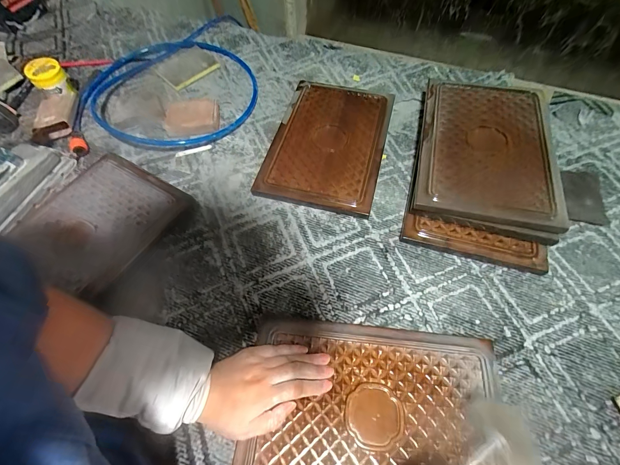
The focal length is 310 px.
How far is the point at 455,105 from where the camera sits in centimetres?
58.2

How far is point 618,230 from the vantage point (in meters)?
0.504

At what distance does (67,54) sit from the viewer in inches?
32.49

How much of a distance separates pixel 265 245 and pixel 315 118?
306 mm

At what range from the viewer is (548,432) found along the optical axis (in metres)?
0.377

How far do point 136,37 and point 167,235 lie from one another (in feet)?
2.216

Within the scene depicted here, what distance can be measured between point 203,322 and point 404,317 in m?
0.292

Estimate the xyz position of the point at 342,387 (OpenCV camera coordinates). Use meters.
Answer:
(0.041, 0.194, 0.392)

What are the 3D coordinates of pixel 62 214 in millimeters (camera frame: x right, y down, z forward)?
(-402, -29, 508)

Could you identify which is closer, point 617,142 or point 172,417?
point 172,417

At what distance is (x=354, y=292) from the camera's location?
0.473m

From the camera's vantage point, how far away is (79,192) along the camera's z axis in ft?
1.752

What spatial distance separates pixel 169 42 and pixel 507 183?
2.903 ft

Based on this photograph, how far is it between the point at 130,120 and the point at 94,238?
0.975 feet

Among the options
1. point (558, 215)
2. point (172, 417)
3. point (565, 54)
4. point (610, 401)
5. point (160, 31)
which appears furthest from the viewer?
point (565, 54)

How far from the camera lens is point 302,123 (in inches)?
25.38

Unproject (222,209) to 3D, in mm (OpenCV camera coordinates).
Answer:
(-157, -41, 560)

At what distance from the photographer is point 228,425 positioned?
352 millimetres

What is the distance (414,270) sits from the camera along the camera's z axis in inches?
19.22

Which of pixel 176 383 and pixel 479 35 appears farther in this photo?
pixel 479 35

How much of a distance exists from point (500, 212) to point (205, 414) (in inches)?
18.79

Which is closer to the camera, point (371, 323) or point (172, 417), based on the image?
point (172, 417)

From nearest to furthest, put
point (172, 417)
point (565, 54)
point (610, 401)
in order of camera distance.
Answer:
point (172, 417) < point (610, 401) < point (565, 54)
